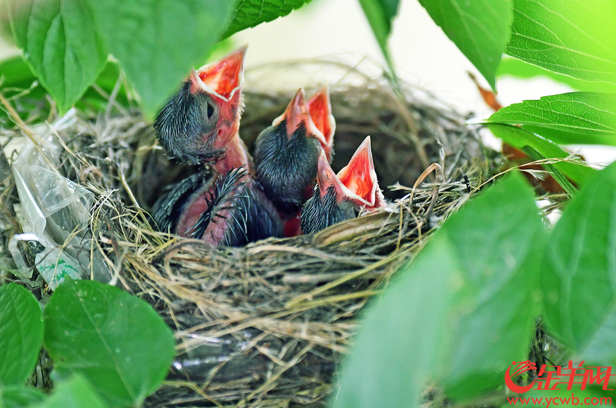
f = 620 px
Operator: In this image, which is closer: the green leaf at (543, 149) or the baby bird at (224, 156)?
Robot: The green leaf
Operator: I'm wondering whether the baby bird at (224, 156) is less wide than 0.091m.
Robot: Yes
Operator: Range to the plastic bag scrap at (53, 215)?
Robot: Approximately 0.191m
